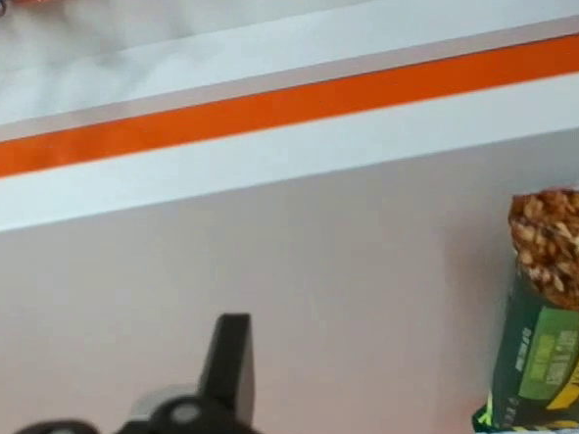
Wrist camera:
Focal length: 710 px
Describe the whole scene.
A pale surface with an orange stripe edged in white running across it fills most of the view. At the right edge is a partly visible package with a dark green label and a picture of oats or granola on it. Part of a black gripper shows at the bottom left.
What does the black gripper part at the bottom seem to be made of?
Probably black plastic or metal.
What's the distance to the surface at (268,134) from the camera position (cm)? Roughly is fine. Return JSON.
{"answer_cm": 22}
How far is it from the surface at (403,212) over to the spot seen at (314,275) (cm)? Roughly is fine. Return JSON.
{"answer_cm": 4}
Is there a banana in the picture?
No, there is no banana in view.
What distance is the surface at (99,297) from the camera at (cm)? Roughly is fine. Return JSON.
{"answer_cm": 23}
